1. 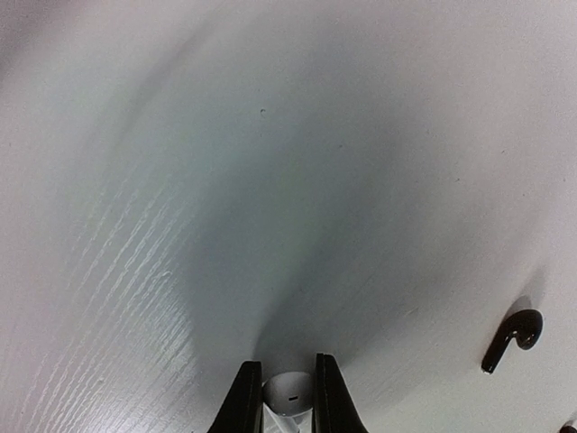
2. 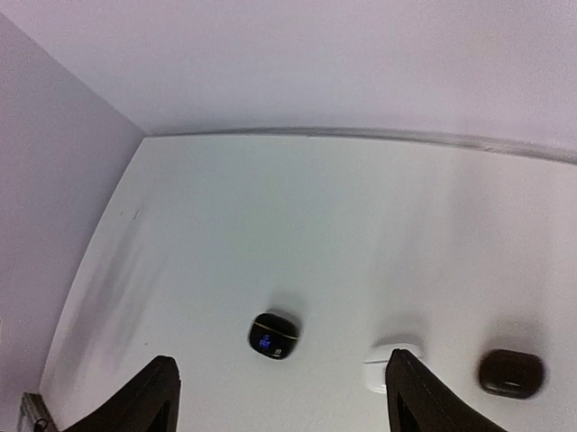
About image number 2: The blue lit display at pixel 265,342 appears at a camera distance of 0.31 metres.
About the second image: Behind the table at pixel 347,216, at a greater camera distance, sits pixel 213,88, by 0.07 metres.
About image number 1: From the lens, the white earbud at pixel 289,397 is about 0.09 metres away.
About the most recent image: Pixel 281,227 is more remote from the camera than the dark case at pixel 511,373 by 0.21 metres.
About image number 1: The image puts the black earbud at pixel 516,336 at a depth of 0.09 metres.
